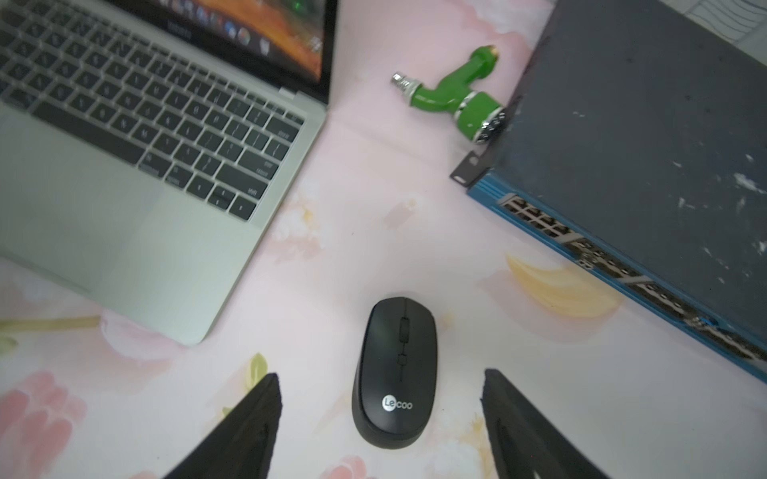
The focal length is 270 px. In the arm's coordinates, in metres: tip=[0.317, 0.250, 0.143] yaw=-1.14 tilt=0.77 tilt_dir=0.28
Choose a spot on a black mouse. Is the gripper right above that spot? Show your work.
Black mouse: pixel (394, 374)
Spot straight below the gripper: (359, 352)
Error right in the image ≈ 0.025 m
Error up in the image ≈ -0.014 m
Image right, in the arm's axes = (cos(yaw), sin(yaw)) = (cos(-1.14), sin(-1.14)) = (0.418, -0.909)
Image up, in the arm's axes = (-sin(yaw), cos(yaw)) = (0.909, 0.418)
Move = error right × image right + error up × image up = 0.025 × (0.418, -0.909) + (-0.014) × (0.909, 0.418) = (-0.002, -0.029) m
Goal = tip + move = (0.317, 0.250) + (-0.002, -0.029) = (0.315, 0.221) m
Distance to move = √((-0.002)² + (-0.029)²) = 0.029 m
Lined up (within 0.02 m)? 0.029 ≥ 0.02, so no
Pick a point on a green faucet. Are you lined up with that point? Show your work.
Green faucet: pixel (456, 96)
Spot straight below the gripper: (359, 352)
Error right in the image ≈ 0.085 m
Error up in the image ≈ 0.213 m
Image right, in the arm's axes = (cos(yaw), sin(yaw)) = (cos(-1.14), sin(-1.14)) = (0.418, -0.909)
Image up, in the arm's axes = (-sin(yaw), cos(yaw)) = (0.909, 0.418)
Move = error right × image right + error up × image up = 0.085 × (0.418, -0.909) + 0.213 × (0.909, 0.418) = (0.229, 0.012) m
Goal = tip + move = (0.317, 0.250) + (0.229, 0.012) = (0.546, 0.262) m
Distance to move = √(0.229² + 0.012²) = 0.229 m
Lined up (within 0.02 m)? 0.229 ≥ 0.02, so no
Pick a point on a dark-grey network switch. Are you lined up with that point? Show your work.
Dark-grey network switch: pixel (643, 145)
Spot straight below the gripper: (359, 352)
Error right in the image ≈ 0.260 m
Error up in the image ≈ 0.171 m
Image right, in the arm's axes = (cos(yaw), sin(yaw)) = (cos(-1.14), sin(-1.14)) = (0.418, -0.909)
Image up, in the arm's axes = (-sin(yaw), cos(yaw)) = (0.909, 0.418)
Move = error right × image right + error up × image up = 0.260 × (0.418, -0.909) + 0.171 × (0.909, 0.418) = (0.264, -0.165) m
Goal = tip + move = (0.317, 0.250) + (0.264, -0.165) = (0.581, 0.085) m
Distance to move = √(0.264² + (-0.165)²) = 0.311 m
Lined up (within 0.02 m)? 0.311 ≥ 0.02, so no
